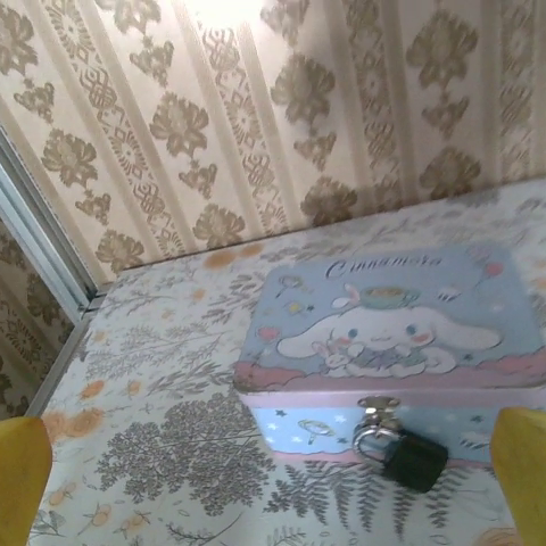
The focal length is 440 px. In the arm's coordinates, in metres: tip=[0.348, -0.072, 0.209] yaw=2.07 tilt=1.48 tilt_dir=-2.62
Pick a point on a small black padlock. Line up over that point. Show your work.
Small black padlock: at (406, 454)
Spot straight below the gripper: below the image
Gap right in the image: about 0.040 m
Gap up in the image: about 0.098 m
Image right, in the arm's axes = (cos(yaw), sin(yaw)) = (cos(2.07), sin(2.07)) = (-0.479, 0.878)
Image up, in the arm's axes = (-sin(yaw), cos(yaw)) = (-0.878, -0.479)
Move = gap right * image right + gap up * image up = 0.040 * (-0.479, 0.878) + 0.098 * (-0.878, -0.479) = (-0.105, -0.012) m
Goal = tip + move = (0.348, -0.072) + (-0.105, -0.012) = (0.243, -0.084) m
Distance to move = sqrt((-0.105)^2 + (-0.012)^2) = 0.106 m
Already lined up (within 0.02 m)? 0.106 >= 0.02, so no
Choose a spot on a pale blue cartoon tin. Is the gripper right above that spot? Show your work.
Pale blue cartoon tin: at (395, 324)
Spot straight below the gripper: below the image
Gap right in the image: about 0.053 m
Gap up in the image: about 0.154 m
Image right, in the arm's axes = (cos(yaw), sin(yaw)) = (cos(2.07), sin(2.07)) = (-0.479, 0.878)
Image up, in the arm's axes = (-sin(yaw), cos(yaw)) = (-0.878, -0.479)
Move = gap right * image right + gap up * image up = 0.053 * (-0.479, 0.878) + 0.154 * (-0.878, -0.479) = (-0.161, -0.027) m
Goal = tip + move = (0.348, -0.072) + (-0.161, -0.027) = (0.187, -0.099) m
Distance to move = sqrt((-0.161)^2 + (-0.027)^2) = 0.163 m
Lined up (within 0.02 m)? 0.163 >= 0.02, so no
